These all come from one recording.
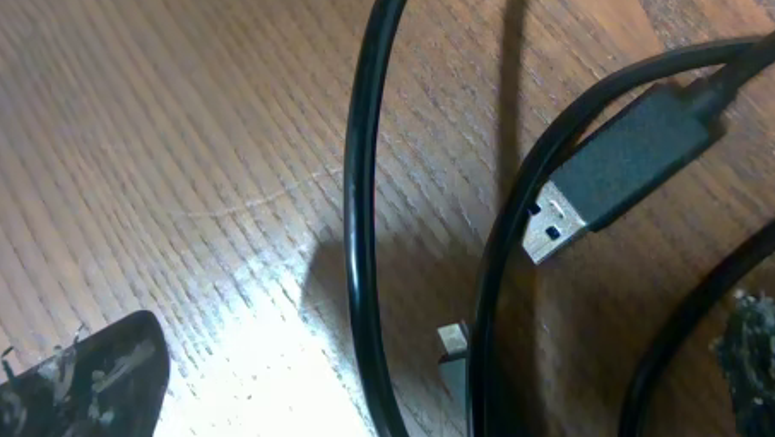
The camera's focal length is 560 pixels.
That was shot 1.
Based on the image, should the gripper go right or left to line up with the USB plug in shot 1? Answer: Right.
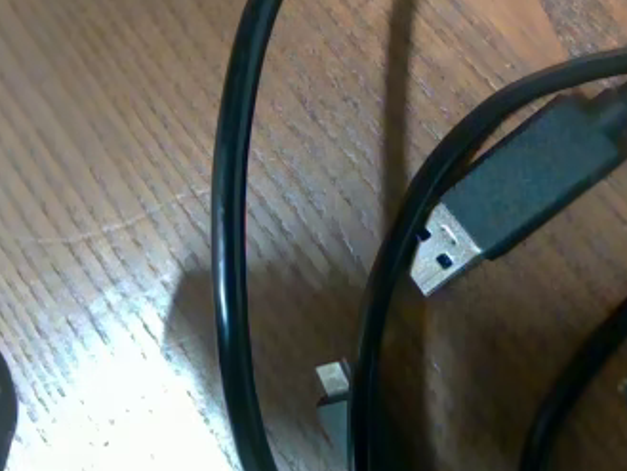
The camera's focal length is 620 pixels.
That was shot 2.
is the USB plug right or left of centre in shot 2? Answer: Right.
